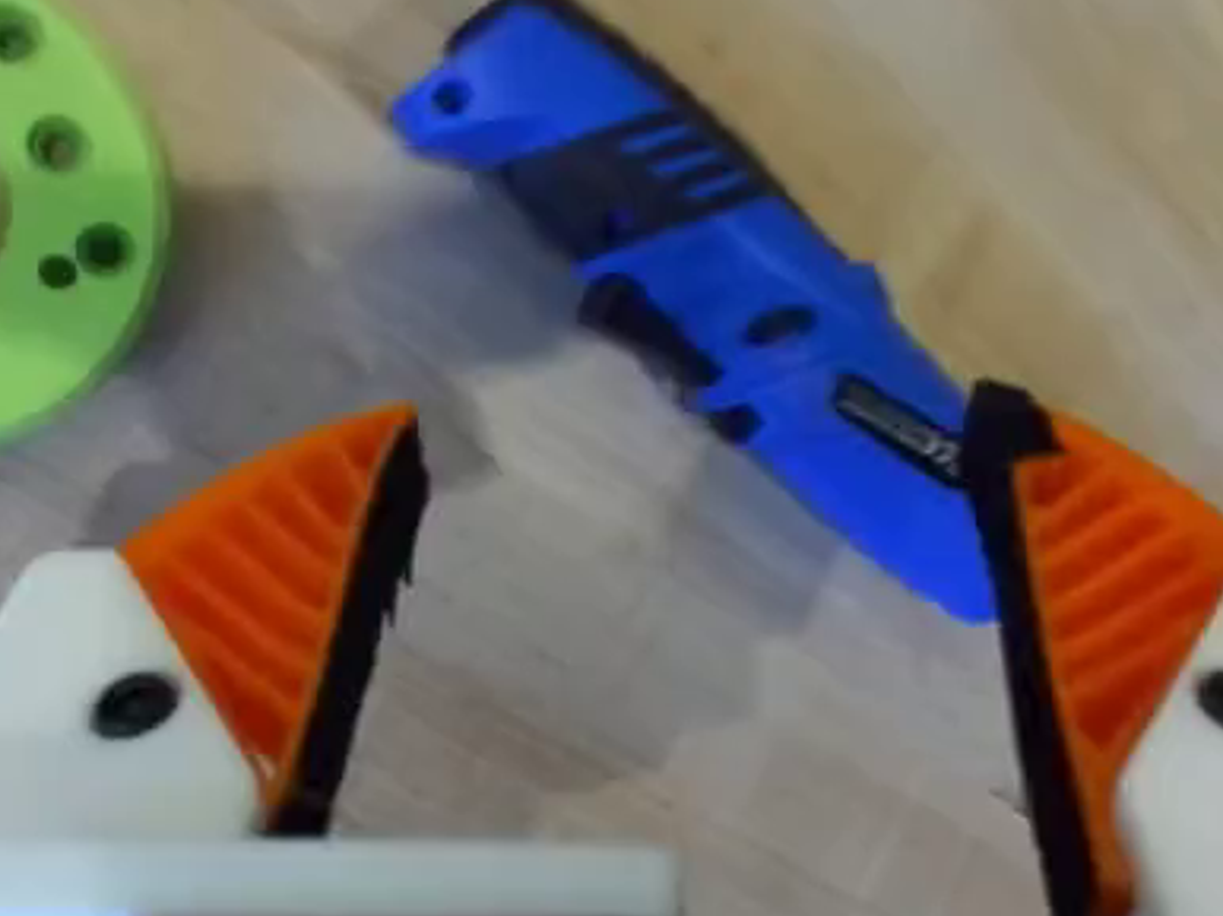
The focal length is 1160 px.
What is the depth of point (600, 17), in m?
0.270
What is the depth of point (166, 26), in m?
0.230
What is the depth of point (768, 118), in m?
0.293
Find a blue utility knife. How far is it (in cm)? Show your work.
Position in the image: (695, 296)
Opposite edges: (673, 379), (817, 228)
Apparent size = √((817 - 673)² + (379 - 228)²) = 209 px
Real size ≈ 4.7 cm
Distance = focal length · real size / apparent size = 1160 · 4.7 / 209 = 26.1 cm
